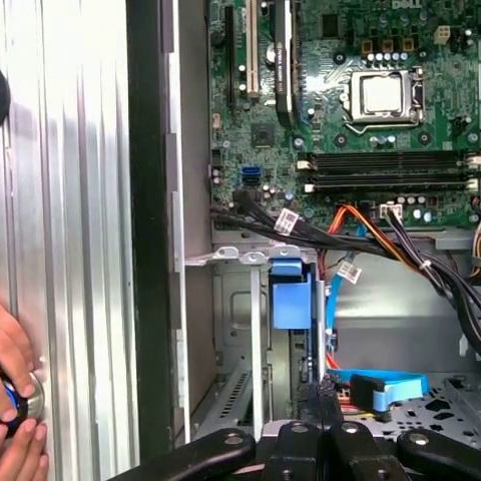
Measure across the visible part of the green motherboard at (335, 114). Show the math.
True span ≈ 24.3 cm
Opposite edges: (210, 114), (479, 114)
Span in the image = 479 − 210 = 269 px
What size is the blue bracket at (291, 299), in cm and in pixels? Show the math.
True span ≈ 4.0 cm
Opposite edges: (290, 258), (292, 328)
Span in the image = √((292 − 290)² + (328 − 258)²) = 70 px
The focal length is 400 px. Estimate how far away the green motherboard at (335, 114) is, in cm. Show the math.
Depth = focal length × true span ÷ span in the image = 400 × 24.3 ÷ 269 = 36.1 cm
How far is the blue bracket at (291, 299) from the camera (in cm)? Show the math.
Depth = focal length × true span ÷ span in the image = 400 × 4.0 ÷ 70 = 22.9 cm
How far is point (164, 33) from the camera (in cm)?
21.3
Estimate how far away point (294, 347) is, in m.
0.232
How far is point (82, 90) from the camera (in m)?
0.389
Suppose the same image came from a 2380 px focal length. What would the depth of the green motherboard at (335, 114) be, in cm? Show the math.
Depth = focal length × true span ÷ span in the image = 2380 × 24.3 ÷ 269 = 215.0 cm
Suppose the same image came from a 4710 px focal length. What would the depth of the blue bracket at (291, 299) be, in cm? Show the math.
Depth = focal length × true span ÷ span in the image = 4710 × 4.0 ÷ 70 = 269.1 cm
